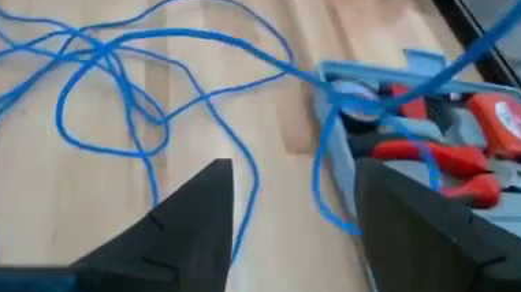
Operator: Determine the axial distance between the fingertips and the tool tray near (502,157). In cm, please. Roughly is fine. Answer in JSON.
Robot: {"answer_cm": 19}
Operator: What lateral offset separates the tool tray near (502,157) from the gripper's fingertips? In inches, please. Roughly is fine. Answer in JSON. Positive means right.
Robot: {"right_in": 7}
